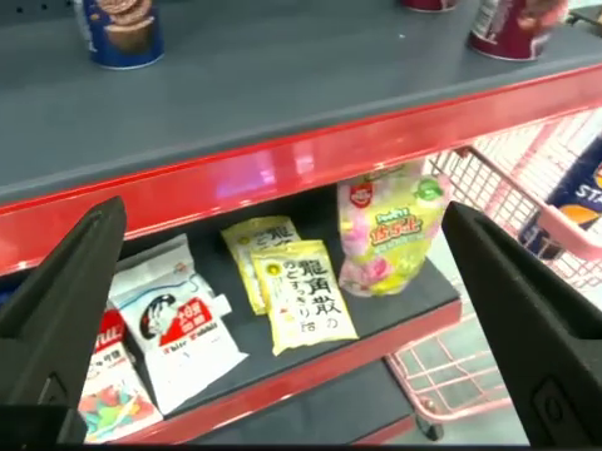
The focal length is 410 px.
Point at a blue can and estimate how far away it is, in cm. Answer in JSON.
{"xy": [119, 23], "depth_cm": 32.7}
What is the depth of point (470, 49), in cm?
37.5
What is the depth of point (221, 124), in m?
0.287
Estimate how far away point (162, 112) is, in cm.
30.2
